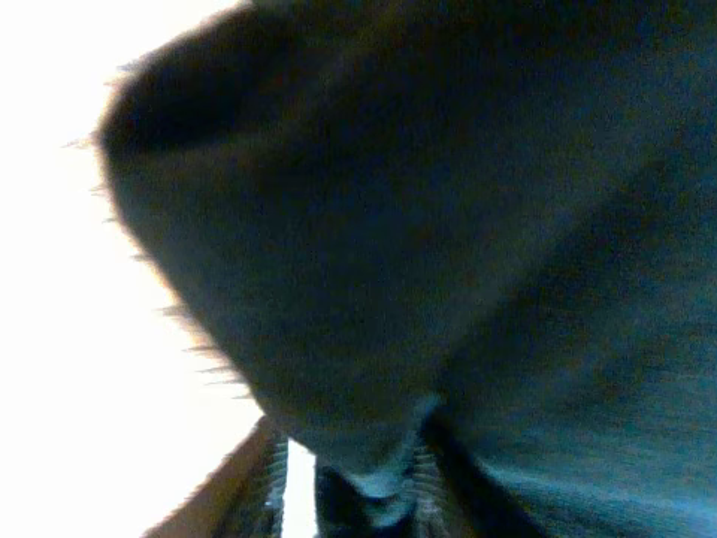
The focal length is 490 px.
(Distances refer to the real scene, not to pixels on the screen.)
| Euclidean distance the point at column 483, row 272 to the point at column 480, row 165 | 0.8 in. |
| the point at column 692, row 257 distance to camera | 3.3 in. |
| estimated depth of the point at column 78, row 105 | 3.1 in. |
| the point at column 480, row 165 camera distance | 3.0 in. |
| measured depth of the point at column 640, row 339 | 3.6 in. |
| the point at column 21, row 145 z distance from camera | 3.2 in. |
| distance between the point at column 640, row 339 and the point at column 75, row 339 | 4.4 in. |
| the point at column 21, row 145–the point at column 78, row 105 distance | 0.6 in. |
